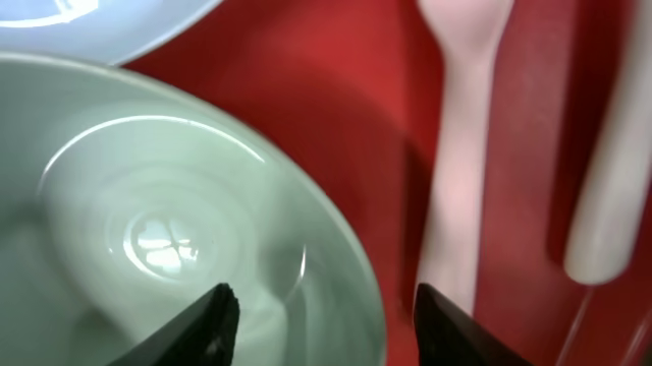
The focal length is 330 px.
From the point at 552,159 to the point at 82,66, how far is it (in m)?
0.137

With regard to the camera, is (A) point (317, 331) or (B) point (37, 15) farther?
(A) point (317, 331)

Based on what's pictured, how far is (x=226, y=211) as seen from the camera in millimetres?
103

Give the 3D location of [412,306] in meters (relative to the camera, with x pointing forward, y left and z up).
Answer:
(0.125, -0.032, -0.047)

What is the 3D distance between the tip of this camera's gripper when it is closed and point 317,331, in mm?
23

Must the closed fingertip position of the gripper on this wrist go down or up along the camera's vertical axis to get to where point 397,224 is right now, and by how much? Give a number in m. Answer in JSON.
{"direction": "up", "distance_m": 0.020}

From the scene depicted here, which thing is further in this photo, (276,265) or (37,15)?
(276,265)

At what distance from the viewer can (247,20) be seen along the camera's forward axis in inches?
3.38

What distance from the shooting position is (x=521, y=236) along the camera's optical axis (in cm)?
11.6

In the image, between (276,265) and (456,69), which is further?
(276,265)

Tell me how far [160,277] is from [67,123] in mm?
54

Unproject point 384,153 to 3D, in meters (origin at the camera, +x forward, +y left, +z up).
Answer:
(0.102, -0.018, 0.010)

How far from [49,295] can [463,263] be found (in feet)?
0.445

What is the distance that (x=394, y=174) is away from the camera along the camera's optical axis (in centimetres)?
10.5

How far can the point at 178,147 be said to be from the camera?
0.092 metres

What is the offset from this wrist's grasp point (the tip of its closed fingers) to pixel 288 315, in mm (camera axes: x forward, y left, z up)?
(23, 13, -13)

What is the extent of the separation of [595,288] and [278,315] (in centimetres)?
12.2

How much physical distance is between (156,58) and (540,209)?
0.421 ft

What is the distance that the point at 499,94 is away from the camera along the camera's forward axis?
0.317 ft

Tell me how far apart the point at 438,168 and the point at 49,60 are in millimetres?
106

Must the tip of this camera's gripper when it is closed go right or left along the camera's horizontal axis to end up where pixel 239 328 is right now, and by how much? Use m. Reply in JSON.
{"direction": "left", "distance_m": 0.031}

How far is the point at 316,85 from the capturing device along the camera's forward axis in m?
0.094

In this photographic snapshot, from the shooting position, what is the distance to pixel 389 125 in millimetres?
99

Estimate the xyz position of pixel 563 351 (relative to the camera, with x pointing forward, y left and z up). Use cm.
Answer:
(14.0, -10.1, -7.2)

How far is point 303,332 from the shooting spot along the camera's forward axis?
115 millimetres
